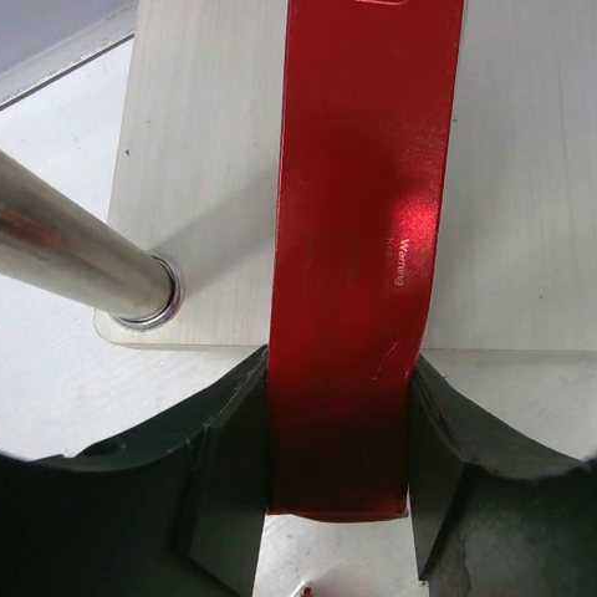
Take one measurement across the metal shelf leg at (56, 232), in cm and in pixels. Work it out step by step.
Real size ≈ 2.4 cm
Edges: (23, 281), (76, 205)
Size in the image = √((76 - 23)² + (281 - 205)²) = 93 px
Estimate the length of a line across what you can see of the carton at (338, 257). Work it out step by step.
Real size ≈ 3.8 cm
Edges: (275, 254), (434, 263)
Size in the image = √((434 - 275)² + (263 - 254)²) = 159 px
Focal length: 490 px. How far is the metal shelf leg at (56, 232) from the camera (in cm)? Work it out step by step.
Distance = focal length × real size / size in the image = 490 × 2.4 / 93 = 12.6 cm
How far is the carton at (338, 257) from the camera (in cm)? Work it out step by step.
Distance = focal length × real size / size in the image = 490 × 3.8 / 159 = 11.7 cm
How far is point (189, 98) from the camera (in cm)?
20.3
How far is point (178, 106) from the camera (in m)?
0.202
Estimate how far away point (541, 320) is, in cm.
17.5
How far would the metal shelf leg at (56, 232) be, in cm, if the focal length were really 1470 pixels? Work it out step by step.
Distance = focal length × real size / size in the image = 1470 × 2.4 / 93 = 37.9 cm
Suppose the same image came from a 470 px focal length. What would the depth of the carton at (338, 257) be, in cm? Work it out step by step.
Distance = focal length × real size / size in the image = 470 × 3.8 / 159 = 11.2 cm
